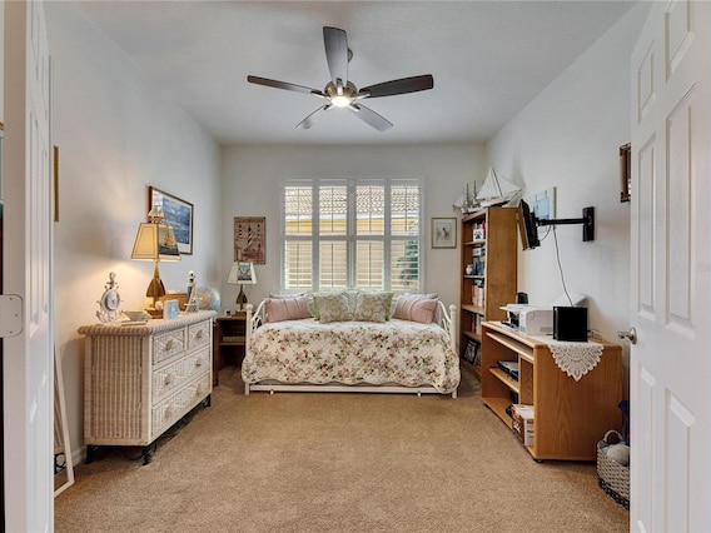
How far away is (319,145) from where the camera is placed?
15.6 feet

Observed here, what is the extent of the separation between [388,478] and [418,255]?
2999 millimetres

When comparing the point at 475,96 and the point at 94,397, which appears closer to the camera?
the point at 94,397

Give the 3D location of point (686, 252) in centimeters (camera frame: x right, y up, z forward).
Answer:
(85, 4, 101)

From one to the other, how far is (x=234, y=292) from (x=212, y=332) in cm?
152

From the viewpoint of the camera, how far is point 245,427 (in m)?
2.76

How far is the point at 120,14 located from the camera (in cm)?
221

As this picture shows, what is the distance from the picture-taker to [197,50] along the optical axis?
8.55ft

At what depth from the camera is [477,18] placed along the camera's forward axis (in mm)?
2316

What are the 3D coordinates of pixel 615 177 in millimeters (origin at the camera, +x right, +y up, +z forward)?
(1589, 549, 2391)

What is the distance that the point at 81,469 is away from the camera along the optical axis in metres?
2.12

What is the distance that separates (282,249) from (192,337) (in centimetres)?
220

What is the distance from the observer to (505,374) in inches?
121

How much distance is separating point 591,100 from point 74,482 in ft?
12.9

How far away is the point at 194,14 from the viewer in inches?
87.4

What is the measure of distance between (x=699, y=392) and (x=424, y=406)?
2513 mm

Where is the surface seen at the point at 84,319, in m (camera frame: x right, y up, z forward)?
(-1.66, -0.33, 2.26)

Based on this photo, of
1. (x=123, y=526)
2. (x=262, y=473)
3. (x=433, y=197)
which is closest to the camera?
(x=123, y=526)

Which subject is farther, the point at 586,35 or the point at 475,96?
the point at 475,96

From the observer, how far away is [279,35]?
8.01 ft

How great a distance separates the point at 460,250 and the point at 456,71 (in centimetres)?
224

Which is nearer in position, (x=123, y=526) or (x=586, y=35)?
(x=123, y=526)

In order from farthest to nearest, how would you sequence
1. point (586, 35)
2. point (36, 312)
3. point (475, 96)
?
point (475, 96), point (586, 35), point (36, 312)
